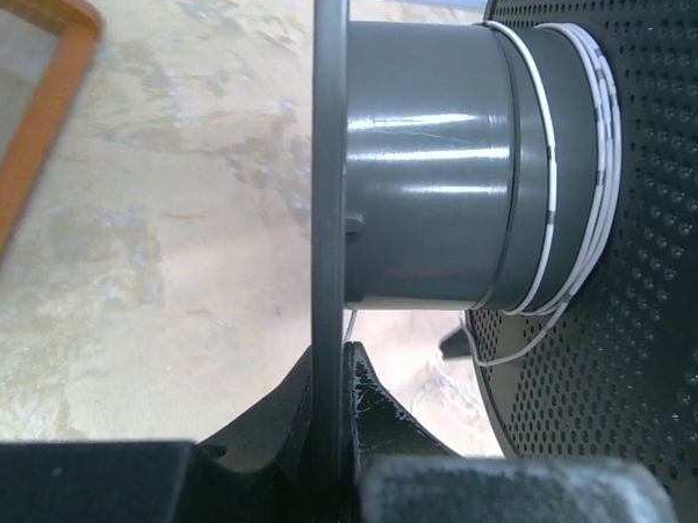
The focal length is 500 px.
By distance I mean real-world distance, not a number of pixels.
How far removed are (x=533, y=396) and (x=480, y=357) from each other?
4.2 cm

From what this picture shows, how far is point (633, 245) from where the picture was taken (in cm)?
10.9

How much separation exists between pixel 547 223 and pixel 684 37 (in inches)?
1.77

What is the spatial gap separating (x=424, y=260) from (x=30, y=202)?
0.342 metres

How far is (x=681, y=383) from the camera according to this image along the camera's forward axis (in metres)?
0.093

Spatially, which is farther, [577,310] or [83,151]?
[83,151]

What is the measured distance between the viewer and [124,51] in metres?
0.420

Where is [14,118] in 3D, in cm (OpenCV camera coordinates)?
(-23.8, -10.2, 36.1)

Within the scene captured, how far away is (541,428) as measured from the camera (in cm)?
14.6

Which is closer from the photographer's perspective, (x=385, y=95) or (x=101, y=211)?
(x=385, y=95)

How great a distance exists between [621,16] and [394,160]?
6.7cm

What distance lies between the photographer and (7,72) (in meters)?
0.367

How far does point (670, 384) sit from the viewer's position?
9.6cm

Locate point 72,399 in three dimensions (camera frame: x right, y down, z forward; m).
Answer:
(-0.185, 0.093, 0.337)

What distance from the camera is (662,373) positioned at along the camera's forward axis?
0.098 m

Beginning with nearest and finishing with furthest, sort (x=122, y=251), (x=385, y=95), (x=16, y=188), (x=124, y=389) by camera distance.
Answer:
(x=385, y=95)
(x=16, y=188)
(x=124, y=389)
(x=122, y=251)

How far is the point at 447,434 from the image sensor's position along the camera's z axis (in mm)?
504

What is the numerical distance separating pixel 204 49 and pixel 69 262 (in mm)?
233

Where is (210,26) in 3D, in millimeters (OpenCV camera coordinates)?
(-130, -222, 474)

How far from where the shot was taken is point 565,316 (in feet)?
0.442

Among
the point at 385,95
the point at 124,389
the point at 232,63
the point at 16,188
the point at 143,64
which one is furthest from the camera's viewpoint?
the point at 232,63

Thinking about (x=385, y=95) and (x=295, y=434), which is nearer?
(x=295, y=434)

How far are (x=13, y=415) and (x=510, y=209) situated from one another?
34.0cm
